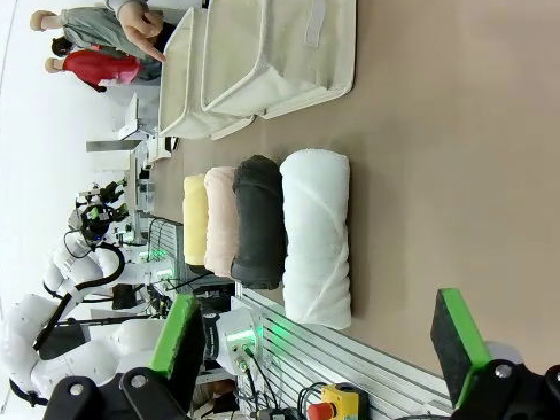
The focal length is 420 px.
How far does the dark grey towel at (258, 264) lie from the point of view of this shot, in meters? 0.625 meters
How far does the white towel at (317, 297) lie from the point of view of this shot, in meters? 0.465 meters
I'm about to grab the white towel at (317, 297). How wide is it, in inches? 2.7 inches
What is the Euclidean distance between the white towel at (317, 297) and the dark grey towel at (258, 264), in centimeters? 18.5 centimeters
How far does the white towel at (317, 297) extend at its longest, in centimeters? 20.7 centimeters
